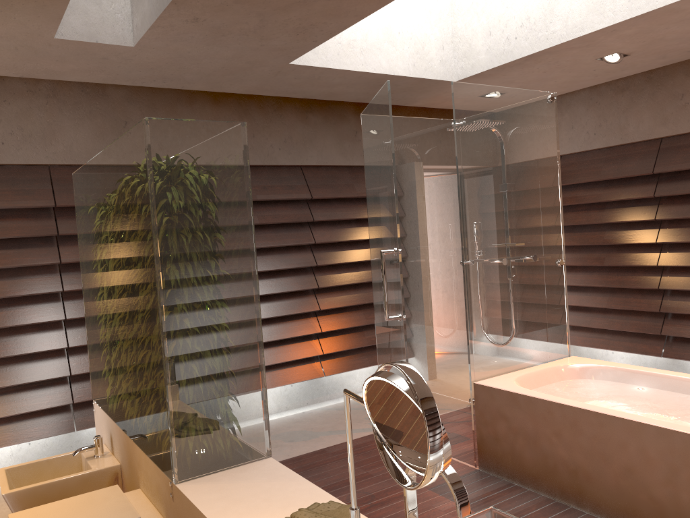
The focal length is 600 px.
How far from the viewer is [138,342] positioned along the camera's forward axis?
2.22 metres

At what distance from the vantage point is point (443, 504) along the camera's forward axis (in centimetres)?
302

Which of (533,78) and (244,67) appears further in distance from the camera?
(533,78)

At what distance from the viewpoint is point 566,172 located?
5.63 meters

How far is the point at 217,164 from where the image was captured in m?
2.05

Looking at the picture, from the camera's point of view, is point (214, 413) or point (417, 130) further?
point (417, 130)

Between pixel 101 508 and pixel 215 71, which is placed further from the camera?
pixel 215 71

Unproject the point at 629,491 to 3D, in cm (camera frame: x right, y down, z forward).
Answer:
(125, 102, 263)

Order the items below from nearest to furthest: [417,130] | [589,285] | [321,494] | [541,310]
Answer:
1. [321,494]
2. [541,310]
3. [417,130]
4. [589,285]

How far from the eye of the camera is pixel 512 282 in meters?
3.60

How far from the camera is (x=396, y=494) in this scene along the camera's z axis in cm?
315

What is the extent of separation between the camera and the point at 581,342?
559 cm

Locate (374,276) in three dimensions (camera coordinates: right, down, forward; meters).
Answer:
(0.20, 0.12, 4.03)

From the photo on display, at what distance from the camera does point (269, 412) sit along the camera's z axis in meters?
5.00

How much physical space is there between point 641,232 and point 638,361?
46.0 inches

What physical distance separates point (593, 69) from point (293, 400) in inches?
141

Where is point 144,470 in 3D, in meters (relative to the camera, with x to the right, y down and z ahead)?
(-0.78, 0.82, 2.31)

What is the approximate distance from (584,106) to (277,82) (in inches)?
115

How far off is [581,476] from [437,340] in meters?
1.71

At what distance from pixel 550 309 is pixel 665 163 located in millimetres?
1972

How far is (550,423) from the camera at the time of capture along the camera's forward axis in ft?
9.73

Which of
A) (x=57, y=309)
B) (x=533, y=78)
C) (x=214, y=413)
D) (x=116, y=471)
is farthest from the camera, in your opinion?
(x=533, y=78)

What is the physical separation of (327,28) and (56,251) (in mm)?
2322
